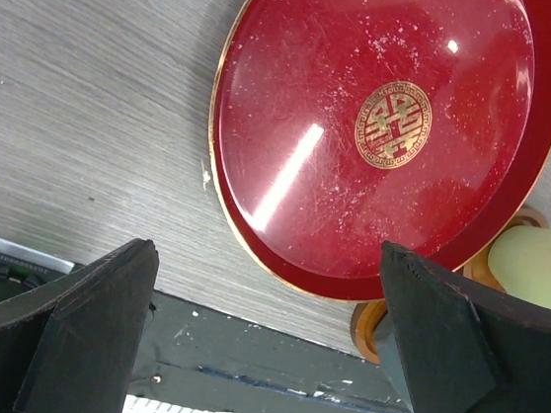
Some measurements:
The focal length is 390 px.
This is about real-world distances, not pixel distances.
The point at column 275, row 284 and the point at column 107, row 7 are 23.9 centimeters apart.
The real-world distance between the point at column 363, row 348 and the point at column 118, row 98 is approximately 31.9 centimeters.
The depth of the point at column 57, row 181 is 25.5 centimeters.
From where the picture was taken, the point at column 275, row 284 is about 33.9 centimeters away.
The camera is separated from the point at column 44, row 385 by 7.8 centimeters.
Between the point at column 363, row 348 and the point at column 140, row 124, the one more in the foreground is the point at column 140, row 124.
